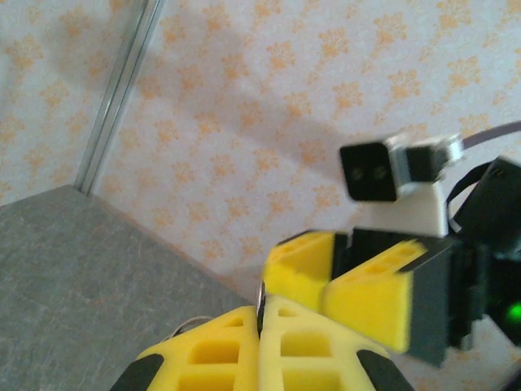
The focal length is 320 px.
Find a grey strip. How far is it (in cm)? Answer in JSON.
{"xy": [140, 28], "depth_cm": 60.9}
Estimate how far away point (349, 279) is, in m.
0.146
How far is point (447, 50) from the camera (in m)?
0.526
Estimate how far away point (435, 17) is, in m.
0.516
